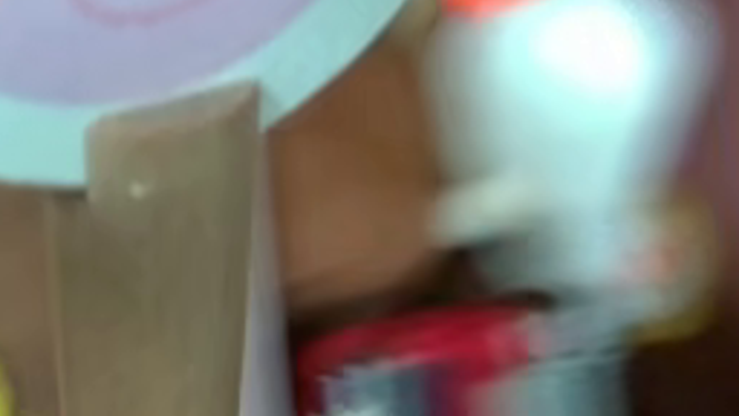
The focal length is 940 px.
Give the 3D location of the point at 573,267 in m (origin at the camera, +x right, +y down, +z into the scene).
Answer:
(0.062, 0.019, 0.318)

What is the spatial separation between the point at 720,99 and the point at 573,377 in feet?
0.43

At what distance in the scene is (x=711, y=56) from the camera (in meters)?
0.35

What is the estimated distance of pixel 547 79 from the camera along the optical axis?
296mm

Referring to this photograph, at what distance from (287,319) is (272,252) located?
0.02 meters

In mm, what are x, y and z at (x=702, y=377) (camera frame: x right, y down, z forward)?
(120, 62, 382)

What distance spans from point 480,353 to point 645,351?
0.12 metres

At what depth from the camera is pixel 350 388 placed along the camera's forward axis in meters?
0.27

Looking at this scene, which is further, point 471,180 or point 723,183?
point 723,183

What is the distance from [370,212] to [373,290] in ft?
0.09

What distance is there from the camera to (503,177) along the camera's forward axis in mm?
303

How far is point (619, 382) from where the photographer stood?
14.43 inches

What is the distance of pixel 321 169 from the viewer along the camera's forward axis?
0.850 feet

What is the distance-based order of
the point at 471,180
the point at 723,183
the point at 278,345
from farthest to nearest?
the point at 723,183 → the point at 471,180 → the point at 278,345

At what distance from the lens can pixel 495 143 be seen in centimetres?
29.8

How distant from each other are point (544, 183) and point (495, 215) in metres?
0.02

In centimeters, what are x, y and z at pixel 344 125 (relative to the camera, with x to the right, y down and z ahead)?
(-0.7, -2.2, 25.9)

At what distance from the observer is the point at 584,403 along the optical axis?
0.28m

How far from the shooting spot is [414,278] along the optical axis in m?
0.29

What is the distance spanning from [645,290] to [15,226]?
0.699 feet

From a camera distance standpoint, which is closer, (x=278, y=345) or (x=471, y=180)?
(x=278, y=345)

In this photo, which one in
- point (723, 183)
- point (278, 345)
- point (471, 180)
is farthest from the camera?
point (723, 183)
